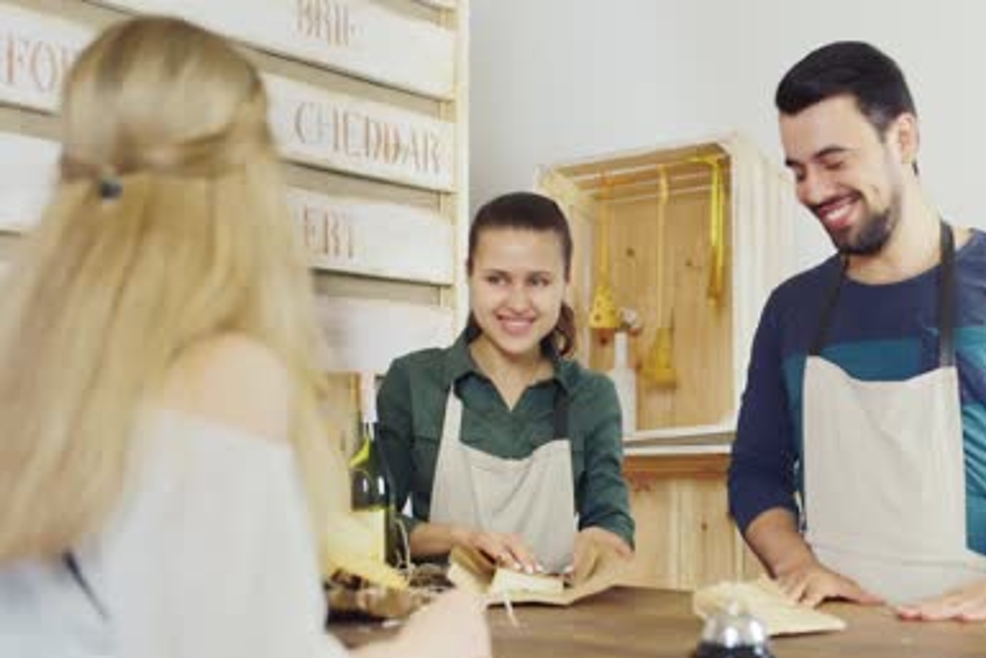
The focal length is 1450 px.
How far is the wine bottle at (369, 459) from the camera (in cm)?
207.6
